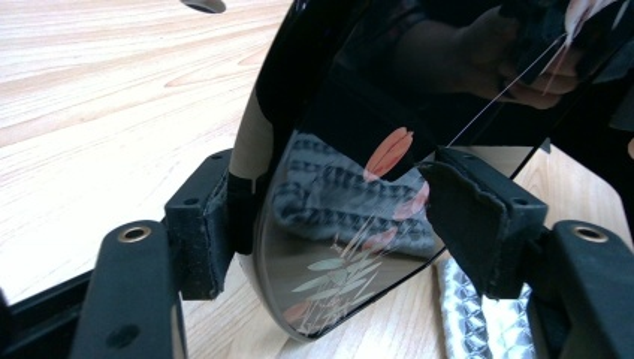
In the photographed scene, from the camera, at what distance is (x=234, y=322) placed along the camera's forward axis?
15.2 cm

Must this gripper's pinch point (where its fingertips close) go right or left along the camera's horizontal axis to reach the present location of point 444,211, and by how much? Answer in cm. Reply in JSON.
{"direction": "right", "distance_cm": 3.4}

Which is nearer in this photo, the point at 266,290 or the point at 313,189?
the point at 313,189

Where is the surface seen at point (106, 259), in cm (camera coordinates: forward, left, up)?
(6.3, 4.1, -1.6)

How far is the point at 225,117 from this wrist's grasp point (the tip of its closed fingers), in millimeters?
155

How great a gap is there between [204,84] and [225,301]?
0.170 m

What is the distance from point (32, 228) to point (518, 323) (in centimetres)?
26.2

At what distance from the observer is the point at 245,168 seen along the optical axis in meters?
0.072

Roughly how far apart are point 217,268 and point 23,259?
0.117 meters

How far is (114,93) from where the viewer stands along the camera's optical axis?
0.213 m

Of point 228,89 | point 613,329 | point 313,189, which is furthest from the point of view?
point 228,89

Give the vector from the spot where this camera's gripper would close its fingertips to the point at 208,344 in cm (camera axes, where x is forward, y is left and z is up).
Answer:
(3.5, 5.3, -7.8)

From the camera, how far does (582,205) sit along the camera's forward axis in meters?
0.364

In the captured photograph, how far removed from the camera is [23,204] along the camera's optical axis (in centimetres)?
15.1

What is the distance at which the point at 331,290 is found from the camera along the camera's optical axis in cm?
13.3

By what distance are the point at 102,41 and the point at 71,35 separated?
0.063 ft

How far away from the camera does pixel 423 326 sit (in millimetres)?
189

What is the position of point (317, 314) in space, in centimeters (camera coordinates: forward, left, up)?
(14.0, 0.0, -5.8)

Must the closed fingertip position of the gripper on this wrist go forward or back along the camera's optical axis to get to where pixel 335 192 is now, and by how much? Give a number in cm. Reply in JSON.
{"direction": "back", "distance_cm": 2.4}

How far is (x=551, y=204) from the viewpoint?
1.110ft

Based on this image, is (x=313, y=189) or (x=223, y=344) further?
(x=223, y=344)

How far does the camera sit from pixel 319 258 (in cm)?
11.3

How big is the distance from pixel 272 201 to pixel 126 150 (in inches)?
6.13

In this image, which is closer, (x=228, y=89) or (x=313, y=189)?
(x=313, y=189)

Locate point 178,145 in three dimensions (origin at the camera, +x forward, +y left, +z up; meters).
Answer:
(0.206, 0.088, 0.022)

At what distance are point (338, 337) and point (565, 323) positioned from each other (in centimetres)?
12.1

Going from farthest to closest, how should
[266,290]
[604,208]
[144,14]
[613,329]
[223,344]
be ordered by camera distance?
[604,208] > [144,14] > [223,344] > [266,290] > [613,329]
